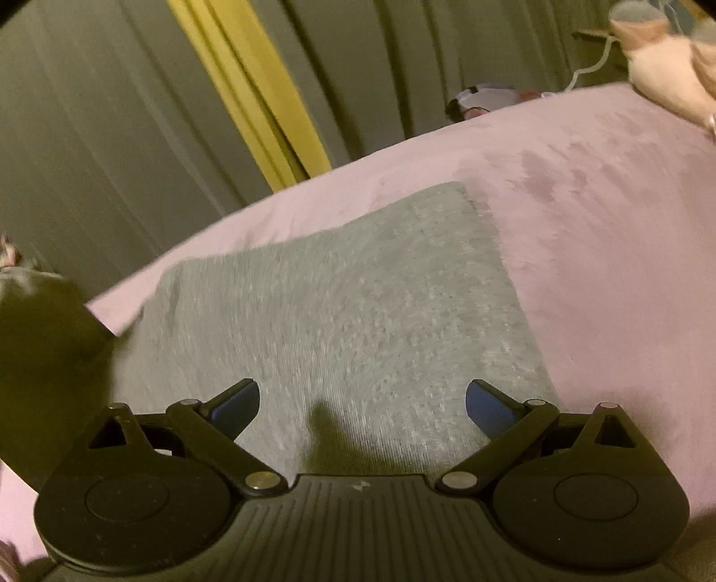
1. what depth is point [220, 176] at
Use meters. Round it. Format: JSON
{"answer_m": 1.03}
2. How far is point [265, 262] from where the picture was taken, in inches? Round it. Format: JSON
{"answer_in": 11}
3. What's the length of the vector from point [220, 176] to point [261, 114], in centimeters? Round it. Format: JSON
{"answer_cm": 27}
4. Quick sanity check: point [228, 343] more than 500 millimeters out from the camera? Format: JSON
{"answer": false}
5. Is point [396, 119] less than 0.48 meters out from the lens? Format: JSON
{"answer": false}
